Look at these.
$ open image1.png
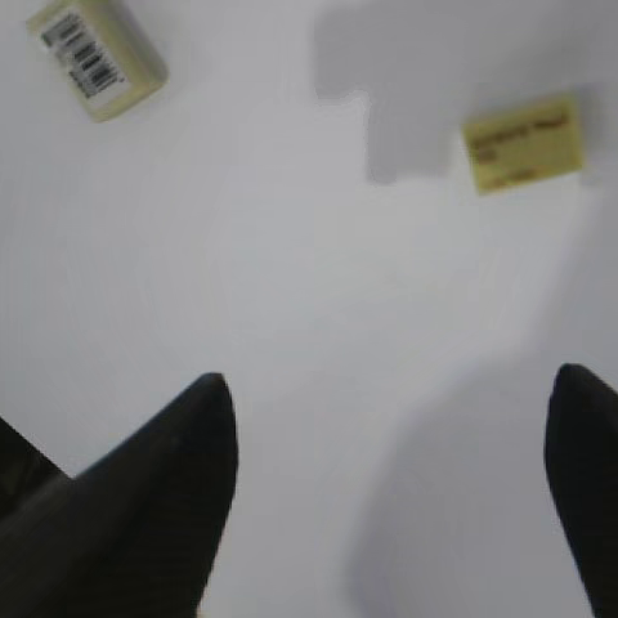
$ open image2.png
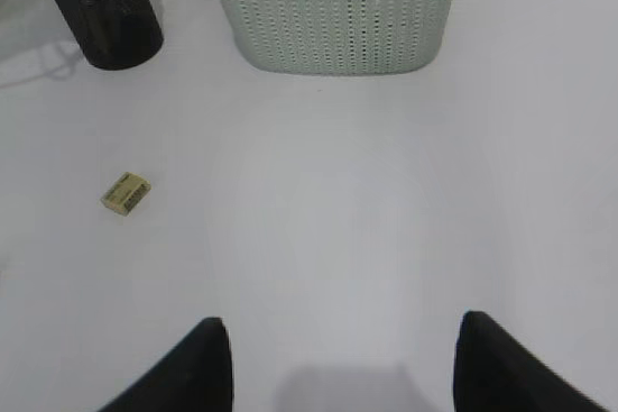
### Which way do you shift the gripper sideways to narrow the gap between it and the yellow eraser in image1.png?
right

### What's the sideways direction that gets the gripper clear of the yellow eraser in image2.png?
right

